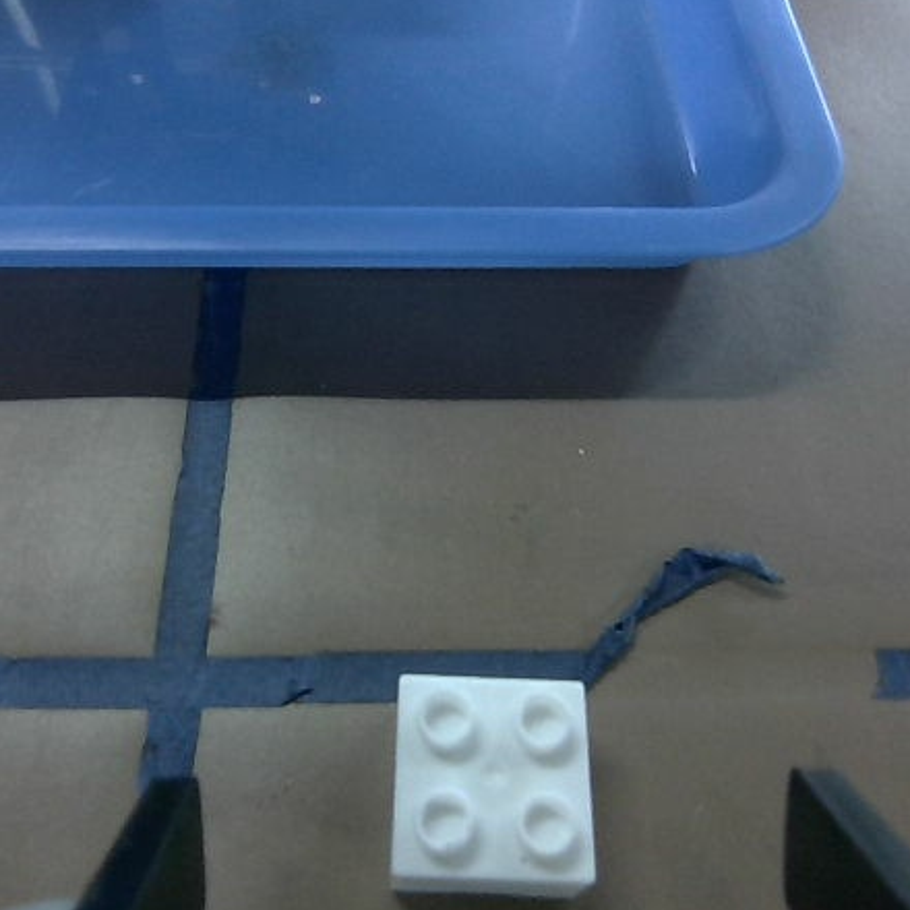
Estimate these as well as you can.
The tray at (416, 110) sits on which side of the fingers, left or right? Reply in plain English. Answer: With the gripper as reference, the tray sits to the left.
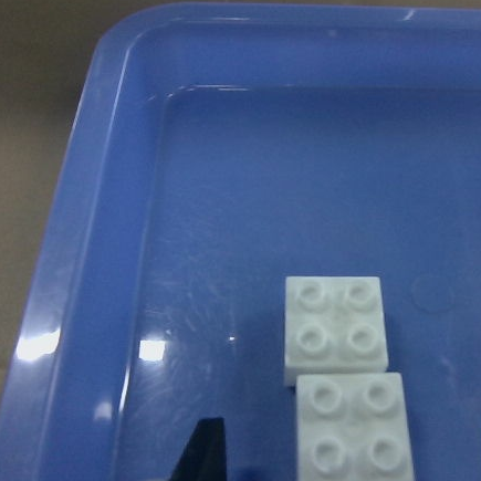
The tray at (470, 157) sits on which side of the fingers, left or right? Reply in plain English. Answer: With the gripper as reference, the tray at (470, 157) sits to the right.
